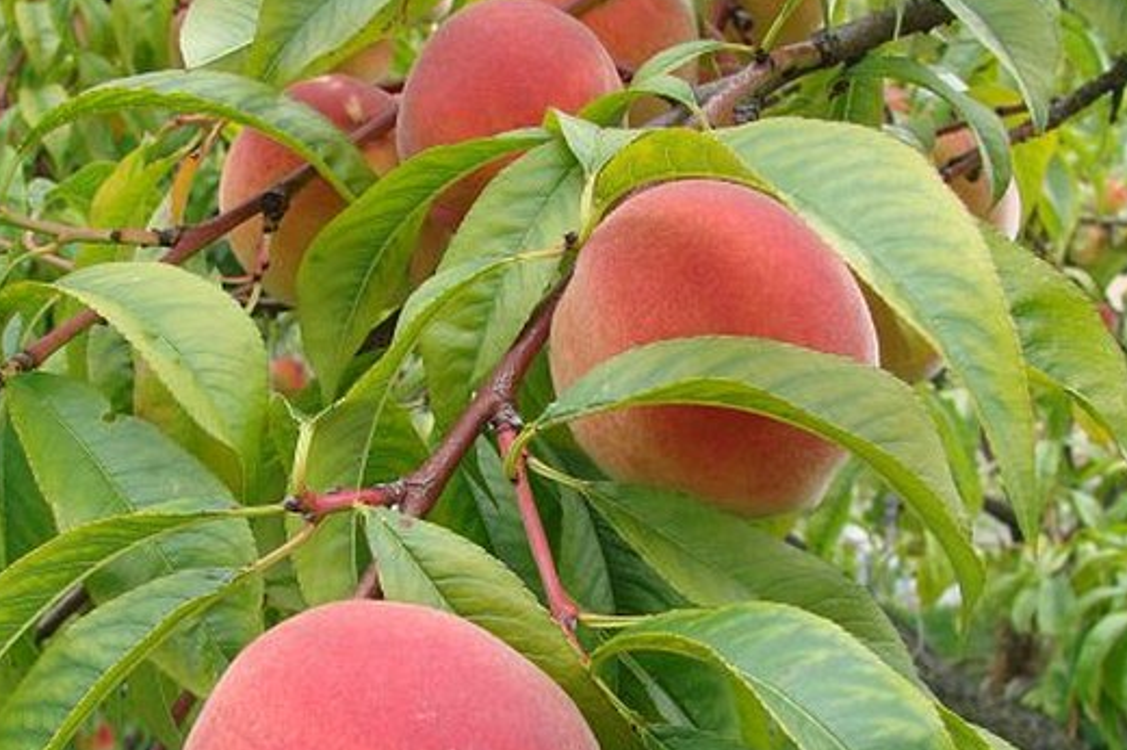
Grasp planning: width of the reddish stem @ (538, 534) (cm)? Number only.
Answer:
0.4
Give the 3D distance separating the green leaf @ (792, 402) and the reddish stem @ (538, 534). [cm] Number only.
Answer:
6.0
